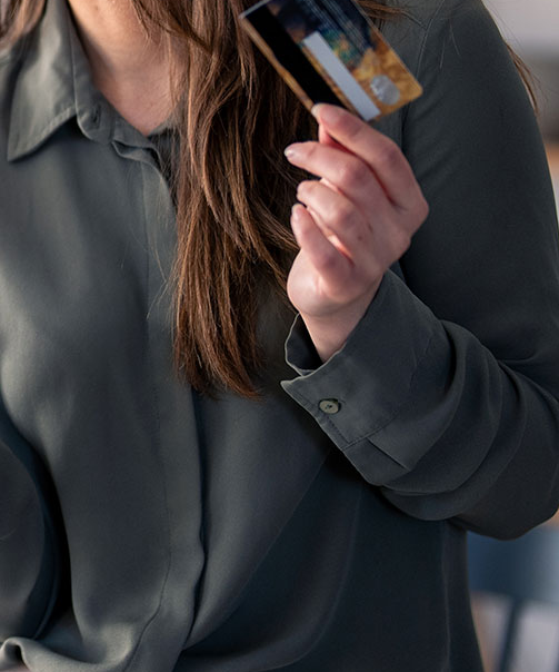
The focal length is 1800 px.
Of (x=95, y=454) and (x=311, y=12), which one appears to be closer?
(x=311, y=12)

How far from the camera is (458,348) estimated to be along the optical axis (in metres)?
1.07

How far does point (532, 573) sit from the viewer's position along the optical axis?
1831mm

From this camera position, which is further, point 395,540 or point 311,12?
point 395,540

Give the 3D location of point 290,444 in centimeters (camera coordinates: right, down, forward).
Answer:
(1, 7, 115)

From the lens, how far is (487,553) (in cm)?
186

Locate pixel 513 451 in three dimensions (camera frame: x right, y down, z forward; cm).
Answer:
(14, 7, 110)

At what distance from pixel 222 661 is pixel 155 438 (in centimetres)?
15

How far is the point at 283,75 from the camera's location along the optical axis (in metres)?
1.00

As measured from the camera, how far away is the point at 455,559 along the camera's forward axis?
122 centimetres

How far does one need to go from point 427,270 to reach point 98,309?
22 cm

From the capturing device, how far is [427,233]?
3.74ft

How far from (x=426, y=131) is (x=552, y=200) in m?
0.09

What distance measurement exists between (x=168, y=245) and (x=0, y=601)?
0.84ft

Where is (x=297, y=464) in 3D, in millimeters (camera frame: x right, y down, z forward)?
(11, 79, 1145)

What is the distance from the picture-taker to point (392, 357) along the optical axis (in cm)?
103

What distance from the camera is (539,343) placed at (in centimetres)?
114

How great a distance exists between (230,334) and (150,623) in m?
0.18

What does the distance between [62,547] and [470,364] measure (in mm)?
330

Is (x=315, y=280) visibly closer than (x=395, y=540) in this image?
Yes

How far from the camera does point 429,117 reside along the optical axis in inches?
45.1
